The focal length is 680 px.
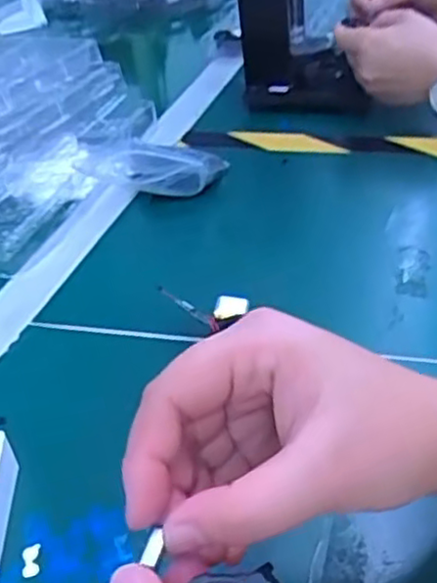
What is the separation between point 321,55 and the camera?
2.538 feet

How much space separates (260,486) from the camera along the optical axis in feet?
0.651

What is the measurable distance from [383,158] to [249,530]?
0.517m

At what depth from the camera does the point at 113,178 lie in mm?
597

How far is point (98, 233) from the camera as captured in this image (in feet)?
1.898

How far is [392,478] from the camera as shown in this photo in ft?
0.678

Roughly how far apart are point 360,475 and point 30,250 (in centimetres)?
39.9

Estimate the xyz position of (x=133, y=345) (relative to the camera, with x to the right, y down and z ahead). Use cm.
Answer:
(-5.4, 3.7, 44.9)

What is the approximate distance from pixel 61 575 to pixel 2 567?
0.027m

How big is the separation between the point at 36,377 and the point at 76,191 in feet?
0.750

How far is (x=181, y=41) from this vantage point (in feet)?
3.973

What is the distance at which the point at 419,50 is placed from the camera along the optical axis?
660 millimetres

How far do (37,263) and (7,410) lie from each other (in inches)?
6.36

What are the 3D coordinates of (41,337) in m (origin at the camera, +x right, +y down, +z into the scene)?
(-0.113, 0.033, 0.459)

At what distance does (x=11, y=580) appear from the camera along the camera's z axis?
0.301 metres

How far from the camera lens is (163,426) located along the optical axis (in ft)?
0.682

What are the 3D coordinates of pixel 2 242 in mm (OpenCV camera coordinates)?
(-161, -33, 549)
